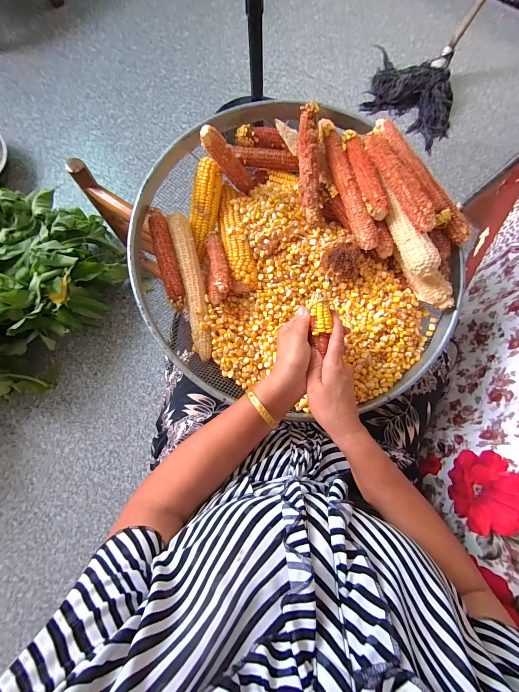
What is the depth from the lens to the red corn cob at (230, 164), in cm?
42.9
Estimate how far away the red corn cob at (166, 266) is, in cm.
42.6
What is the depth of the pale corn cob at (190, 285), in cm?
43.5
